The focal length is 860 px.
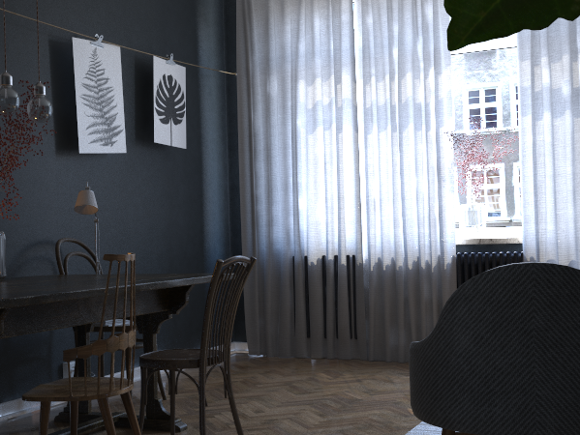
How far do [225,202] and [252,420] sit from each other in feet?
8.89

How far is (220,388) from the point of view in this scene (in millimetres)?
5067

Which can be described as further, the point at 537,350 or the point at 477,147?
the point at 477,147

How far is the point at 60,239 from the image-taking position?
467cm

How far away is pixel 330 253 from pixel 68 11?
2.45m

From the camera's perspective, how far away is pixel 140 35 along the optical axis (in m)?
5.64

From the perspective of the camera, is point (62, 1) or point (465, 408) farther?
point (62, 1)

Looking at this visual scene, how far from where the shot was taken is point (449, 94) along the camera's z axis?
5.81 m

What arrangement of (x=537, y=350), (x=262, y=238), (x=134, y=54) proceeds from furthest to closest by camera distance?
(x=262, y=238) → (x=134, y=54) → (x=537, y=350)

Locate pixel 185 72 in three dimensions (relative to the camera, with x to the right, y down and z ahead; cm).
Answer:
(-72, -100, 593)

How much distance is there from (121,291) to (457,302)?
1.43 meters

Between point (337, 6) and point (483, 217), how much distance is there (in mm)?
1803

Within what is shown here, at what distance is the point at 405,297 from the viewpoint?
591cm

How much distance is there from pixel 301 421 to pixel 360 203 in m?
2.24

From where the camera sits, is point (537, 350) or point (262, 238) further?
point (262, 238)

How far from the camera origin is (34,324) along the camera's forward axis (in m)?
3.13

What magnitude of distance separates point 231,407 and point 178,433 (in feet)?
1.23

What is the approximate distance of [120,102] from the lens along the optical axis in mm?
5239

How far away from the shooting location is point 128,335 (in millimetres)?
3006

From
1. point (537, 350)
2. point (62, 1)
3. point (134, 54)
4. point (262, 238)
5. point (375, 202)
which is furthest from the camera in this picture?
point (262, 238)

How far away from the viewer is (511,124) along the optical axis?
6.01m

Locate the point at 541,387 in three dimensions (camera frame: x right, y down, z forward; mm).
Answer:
(644, 435, 2216)

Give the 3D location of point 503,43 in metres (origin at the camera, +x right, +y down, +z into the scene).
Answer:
(1.48, -1.21, 6.01)
